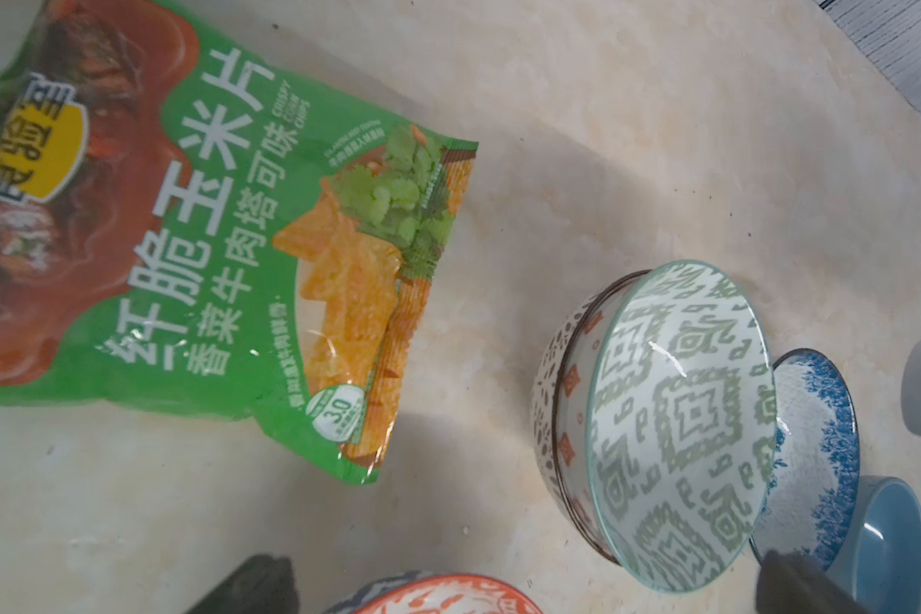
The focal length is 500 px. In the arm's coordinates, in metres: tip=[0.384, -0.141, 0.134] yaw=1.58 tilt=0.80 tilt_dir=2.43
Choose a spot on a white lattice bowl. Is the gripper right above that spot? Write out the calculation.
White lattice bowl: at (549, 402)
Where the gripper would land: (356, 462)
Gap right in the picture: about 0.061 m
Gap up in the picture: about 0.017 m
Picture right, in the arm's axes = (cos(yaw), sin(yaw)) = (cos(1.58), sin(1.58)) = (-0.009, 1.000)
Picture up, in the arm's axes = (-sin(yaw), cos(yaw)) = (-1.000, -0.009)
Move = gap right * picture right + gap up * picture up = 0.061 * (-0.009, 1.000) + 0.017 * (-1.000, -0.009) = (-0.018, 0.061) m
Target = tip + move = (0.384, -0.141) + (-0.018, 0.061) = (0.366, -0.080) m
Length of the move = sqrt((-0.018)^2 + 0.061^2) = 0.064 m
Lined up (within 0.02 m)? 0.064 >= 0.02, so no
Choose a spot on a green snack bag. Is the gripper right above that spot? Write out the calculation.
Green snack bag: at (152, 248)
Where the gripper would land: (356, 462)
Gap right in the picture: about -0.061 m
Gap up in the picture: about 0.063 m
Picture right, in the arm's axes = (cos(yaw), sin(yaw)) = (cos(1.58), sin(1.58)) = (-0.009, 1.000)
Picture up, in the arm's axes = (-sin(yaw), cos(yaw)) = (-1.000, -0.009)
Move = gap right * picture right + gap up * picture up = -0.061 * (-0.009, 1.000) + 0.063 * (-1.000, -0.009) = (-0.062, -0.062) m
Target = tip + move = (0.384, -0.141) + (-0.062, -0.062) = (0.322, -0.203) m
Length of the move = sqrt((-0.062)^2 + (-0.062)^2) = 0.088 m
Lined up (within 0.02 m)? 0.088 >= 0.02, so no
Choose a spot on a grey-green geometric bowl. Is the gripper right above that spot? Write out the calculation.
Grey-green geometric bowl: at (674, 424)
Where the gripper would land: (356, 462)
Gap right in the picture: about 0.151 m
Gap up in the picture: about 0.001 m
Picture right, in the arm's axes = (cos(yaw), sin(yaw)) = (cos(1.58), sin(1.58)) = (-0.009, 1.000)
Picture up, in the arm's axes = (-sin(yaw), cos(yaw)) = (-1.000, -0.009)
Move = gap right * picture right + gap up * picture up = 0.151 * (-0.009, 1.000) + 0.001 * (-1.000, -0.009) = (-0.002, 0.151) m
Target = tip + move = (0.384, -0.141) + (-0.002, 0.151) = (0.382, 0.010) m
Length of the move = sqrt((-0.002)^2 + 0.151^2) = 0.151 m
Lined up (within 0.02 m)? 0.151 >= 0.02, so no
